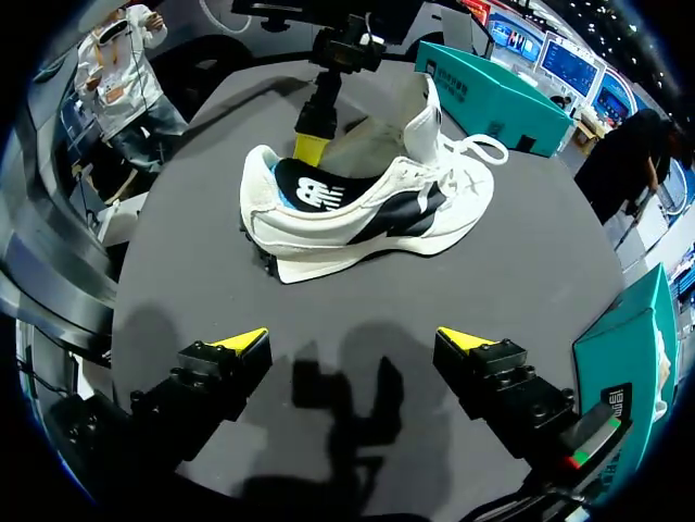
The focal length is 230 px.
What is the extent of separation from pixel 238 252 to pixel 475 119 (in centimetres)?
46.3

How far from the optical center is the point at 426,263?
23.9 cm

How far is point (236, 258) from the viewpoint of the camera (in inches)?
9.07

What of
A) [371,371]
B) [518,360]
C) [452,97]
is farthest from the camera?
[452,97]

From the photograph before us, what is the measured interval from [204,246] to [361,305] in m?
0.194

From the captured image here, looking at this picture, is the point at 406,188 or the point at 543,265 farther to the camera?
the point at 543,265

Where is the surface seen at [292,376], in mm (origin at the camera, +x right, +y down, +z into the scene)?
(-53, 111, 177)

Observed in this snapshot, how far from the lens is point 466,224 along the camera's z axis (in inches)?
9.10

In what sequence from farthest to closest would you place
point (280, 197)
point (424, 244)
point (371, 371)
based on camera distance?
1. point (424, 244)
2. point (371, 371)
3. point (280, 197)

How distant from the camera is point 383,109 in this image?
412 mm

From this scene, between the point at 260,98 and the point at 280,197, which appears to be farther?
the point at 260,98

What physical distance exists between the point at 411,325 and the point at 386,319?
0.98 inches

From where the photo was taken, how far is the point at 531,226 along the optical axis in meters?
0.278

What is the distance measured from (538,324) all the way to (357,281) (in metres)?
0.231

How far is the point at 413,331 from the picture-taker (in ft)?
0.665

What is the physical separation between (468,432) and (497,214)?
28.1 centimetres

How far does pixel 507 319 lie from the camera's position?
0.208m

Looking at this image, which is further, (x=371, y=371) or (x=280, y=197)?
(x=371, y=371)

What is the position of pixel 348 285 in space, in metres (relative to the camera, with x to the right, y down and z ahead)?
(-0.005, 0.034, 0.223)

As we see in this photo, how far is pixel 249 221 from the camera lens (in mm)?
161

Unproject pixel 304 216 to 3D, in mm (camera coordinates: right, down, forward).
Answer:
(-34, -24, 160)

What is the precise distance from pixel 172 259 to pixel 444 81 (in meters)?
0.625

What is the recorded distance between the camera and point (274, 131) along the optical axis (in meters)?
0.354
